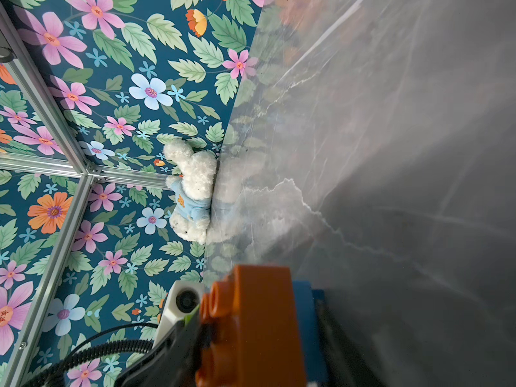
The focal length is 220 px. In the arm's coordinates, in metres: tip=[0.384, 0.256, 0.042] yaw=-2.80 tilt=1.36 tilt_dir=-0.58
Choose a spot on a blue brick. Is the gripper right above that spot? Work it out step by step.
Blue brick: pixel (306, 318)
Spot straight below the gripper: (324, 311)
Gap right in the picture: about 0.017 m, after correcting for the viewing angle (in raw pixels, the point is left of the landing spot)
Gap up in the picture: about -0.001 m
Picture right, in the arm's axes = (cos(yaw), sin(yaw)) = (cos(-2.80), sin(-2.80)) = (-0.942, -0.335)
Picture up, in the arm's axes = (-sin(yaw), cos(yaw)) = (0.335, -0.942)
Move = gap right * picture right + gap up * picture up = 0.017 * (-0.942, -0.335) + (-0.001) * (0.335, -0.942) = (-0.016, -0.005) m
Target = tip + move = (0.384, 0.256) + (-0.016, -0.005) = (0.368, 0.251) m
Length of the move = sqrt((-0.016)^2 + (-0.005)^2) = 0.017 m
Lined up (within 0.02 m)? 0.017 < 0.02, so yes
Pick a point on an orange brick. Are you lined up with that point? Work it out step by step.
Orange brick: pixel (252, 327)
Spot straight below the gripper: (324, 311)
Gap right in the picture: about 0.029 m, after correcting for the viewing angle (in raw pixels, the point is left of the landing spot)
Gap up in the picture: about -0.002 m
Picture right, in the arm's axes = (cos(yaw), sin(yaw)) = (cos(-2.80), sin(-2.80)) = (-0.942, -0.335)
Picture up, in the arm's axes = (-sin(yaw), cos(yaw)) = (0.335, -0.942)
Move = gap right * picture right + gap up * picture up = 0.029 * (-0.942, -0.335) + (-0.002) * (0.335, -0.942) = (-0.028, -0.008) m
Target = tip + move = (0.384, 0.256) + (-0.028, -0.008) = (0.356, 0.248) m
Length of the move = sqrt((-0.028)^2 + (-0.008)^2) = 0.029 m
Lined up (within 0.02 m)? 0.029 >= 0.02, so no
